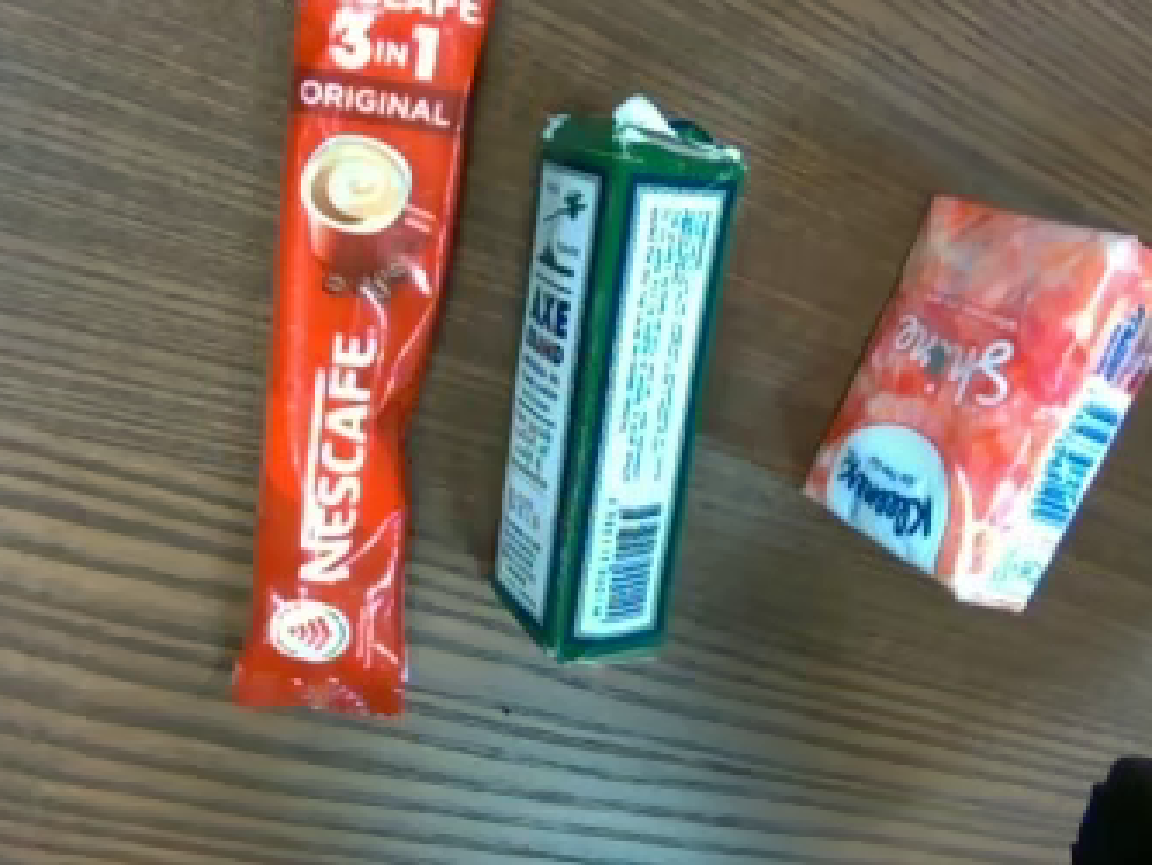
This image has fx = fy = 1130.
**The green pack seen at (641, 178) — how long is it in centimetres? A rough figure will do.**
10

**What gripper opening do I need for the green pack seen at (641, 178) in centimetres? A rough figure will do.**
3

**I'd like the distance from the camera to the green pack seen at (641, 178). (Unit: centimetres) A rough figure will do.**
18

